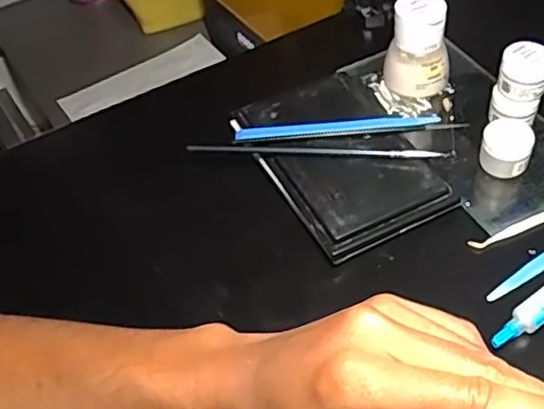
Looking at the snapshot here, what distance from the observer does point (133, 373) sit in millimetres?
270

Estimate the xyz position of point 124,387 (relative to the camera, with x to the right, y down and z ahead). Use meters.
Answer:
(-0.062, 0.080, 0.269)

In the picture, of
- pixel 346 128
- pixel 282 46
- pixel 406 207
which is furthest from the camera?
pixel 282 46

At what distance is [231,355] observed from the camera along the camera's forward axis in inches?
10.43

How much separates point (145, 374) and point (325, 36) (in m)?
0.378

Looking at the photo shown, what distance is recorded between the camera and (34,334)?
305mm

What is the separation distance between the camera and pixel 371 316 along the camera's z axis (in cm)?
22.5

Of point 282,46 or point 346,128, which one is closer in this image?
point 346,128

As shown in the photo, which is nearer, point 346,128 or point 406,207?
point 406,207

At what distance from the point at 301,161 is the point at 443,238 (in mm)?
110

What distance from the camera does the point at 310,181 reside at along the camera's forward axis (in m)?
0.410

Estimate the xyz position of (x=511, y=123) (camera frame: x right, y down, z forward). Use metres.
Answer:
(0.161, -0.054, 0.396)

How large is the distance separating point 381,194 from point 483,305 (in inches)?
3.72

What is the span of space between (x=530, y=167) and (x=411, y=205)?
9.9 centimetres

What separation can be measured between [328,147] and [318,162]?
1.6 centimetres

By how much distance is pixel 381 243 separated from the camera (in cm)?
38.7

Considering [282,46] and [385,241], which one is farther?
[282,46]

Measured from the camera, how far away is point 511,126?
0.395 meters

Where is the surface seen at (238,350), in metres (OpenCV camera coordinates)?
(-0.013, 0.065, 0.268)

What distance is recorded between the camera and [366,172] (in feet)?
1.317

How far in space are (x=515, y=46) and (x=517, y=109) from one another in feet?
0.149

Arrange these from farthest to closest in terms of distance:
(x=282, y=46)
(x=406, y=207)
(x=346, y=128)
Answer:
(x=282, y=46), (x=346, y=128), (x=406, y=207)

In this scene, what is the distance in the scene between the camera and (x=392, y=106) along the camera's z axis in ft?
1.556
